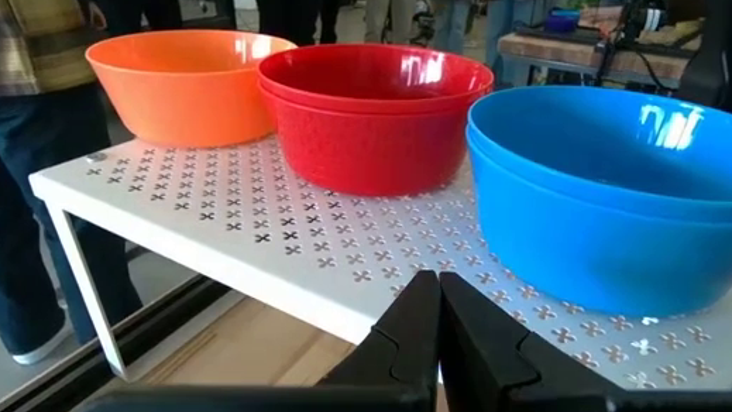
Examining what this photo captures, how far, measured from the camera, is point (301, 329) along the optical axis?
0.374 m

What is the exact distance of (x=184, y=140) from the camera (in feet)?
0.881

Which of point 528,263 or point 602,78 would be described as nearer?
point 528,263

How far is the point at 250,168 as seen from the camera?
257mm

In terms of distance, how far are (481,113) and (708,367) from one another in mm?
121

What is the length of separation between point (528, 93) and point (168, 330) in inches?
12.42

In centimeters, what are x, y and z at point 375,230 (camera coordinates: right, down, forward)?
(0.5, 1.1, 20.4)

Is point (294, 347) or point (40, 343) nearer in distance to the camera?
point (294, 347)

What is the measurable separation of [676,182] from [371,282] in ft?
0.487

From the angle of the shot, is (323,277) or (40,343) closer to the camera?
(323,277)

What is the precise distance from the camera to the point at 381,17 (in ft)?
10.960

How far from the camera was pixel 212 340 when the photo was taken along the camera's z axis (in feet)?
1.190

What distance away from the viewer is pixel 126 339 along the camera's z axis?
0.341 metres

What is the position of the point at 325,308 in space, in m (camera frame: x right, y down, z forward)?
(-0.014, 0.037, 0.165)

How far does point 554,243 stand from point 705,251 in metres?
0.043

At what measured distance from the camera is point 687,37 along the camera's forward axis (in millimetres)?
1459

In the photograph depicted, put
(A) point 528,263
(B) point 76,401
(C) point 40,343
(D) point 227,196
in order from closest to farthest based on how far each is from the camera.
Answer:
(A) point 528,263 < (D) point 227,196 < (B) point 76,401 < (C) point 40,343

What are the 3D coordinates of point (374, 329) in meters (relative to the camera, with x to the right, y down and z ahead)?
(0.002, 0.020, 0.075)

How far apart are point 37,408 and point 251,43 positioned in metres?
0.276

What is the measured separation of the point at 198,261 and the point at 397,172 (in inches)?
3.77

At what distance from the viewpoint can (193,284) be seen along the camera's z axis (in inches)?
15.87

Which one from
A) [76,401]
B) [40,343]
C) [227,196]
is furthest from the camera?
[40,343]

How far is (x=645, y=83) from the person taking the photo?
1464mm
